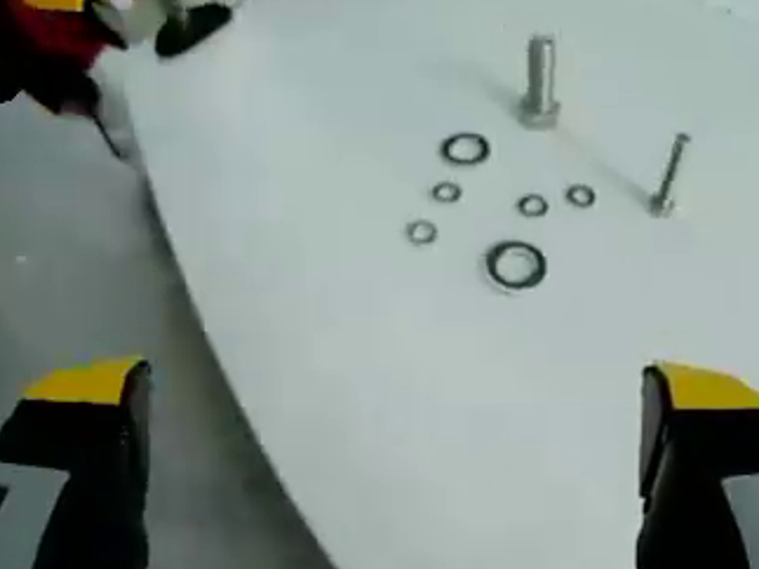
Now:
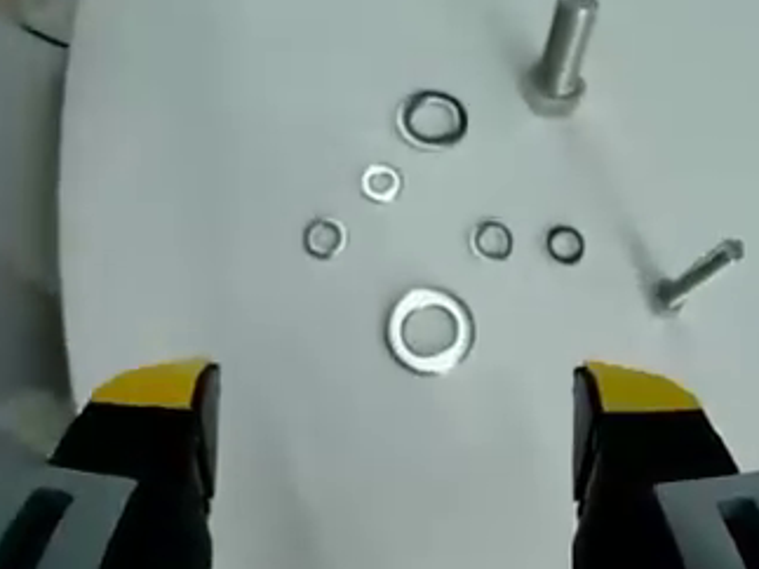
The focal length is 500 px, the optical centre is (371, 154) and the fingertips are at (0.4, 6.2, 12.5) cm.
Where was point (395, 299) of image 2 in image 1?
[484, 253]
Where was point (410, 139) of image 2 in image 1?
[454, 165]
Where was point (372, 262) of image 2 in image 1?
[459, 237]
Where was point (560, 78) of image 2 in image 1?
[542, 99]
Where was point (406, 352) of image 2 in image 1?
[503, 282]
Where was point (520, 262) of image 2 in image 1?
[556, 212]
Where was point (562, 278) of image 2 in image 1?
[587, 214]
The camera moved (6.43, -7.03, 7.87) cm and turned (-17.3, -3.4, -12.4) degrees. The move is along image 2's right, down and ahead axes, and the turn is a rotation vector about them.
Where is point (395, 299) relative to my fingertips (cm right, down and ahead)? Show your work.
Match in image 1: (484, 253)
Lens distortion: small
Corrected for the turn = (484, 253) rotated by (17.3, 3.4, 12.4) degrees = (505, 127)
Parallax in y = 127 - 299 = -172 px
Pixels from centre = 127 - 154 = -27 px
Depth = (focal length × move down - pixels from centre × move ahead) / parallax = (500 × (-7.03) - (-27) × 7.87) / (-172) = (-3515 - (-212.49)) / (-172) = -3302.51 / (-172) = 19.2 cm
Right of the camera ≈ 1.0 cm
Down from the camera ≈ 5.7 cm
From the fingertips = (right, down, depth) - fingertips = (1.0, 5.7, 19.2) - (0.4, 6.2, 12.5) = (0.6, -0.5, 6.7) cm
Between the fingers? no
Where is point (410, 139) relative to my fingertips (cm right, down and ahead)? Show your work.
Match in image 1: (454, 165)
Lens distortion: small
Corrected for the turn = (454, 165) rotated by (17.3, 3.4, 12.4) degrees = (501, 33)
Parallax in y = 33 - 139 = -106 px
Pixels from centre = 33 - 154 = -121 px
Depth = (focal length × move down - pixels from centre × move ahead) / parallax = (500 × (-7.03) - (-121) × 7.87) / (-106) = (-3515 - (-952.27)) / (-106) = -2562.73 / (-106) = 24.2 cm
Right of the camera = (x - centre x) × depth / focal length = (410 - 371) × 24.2 / 500 = 1.9 cm
Down from the camera = (y - centre y) × depth / focal length = (139 - 154) × 24.2 / 500 = -0.7 cm
From the fingertips = (right, down, depth) - fingertips = (1.9, -0.7, 24.2) - (0.4, 6.2, 12.5) = (1.5, -6.9, 11.7) cm
Between the fingers? no
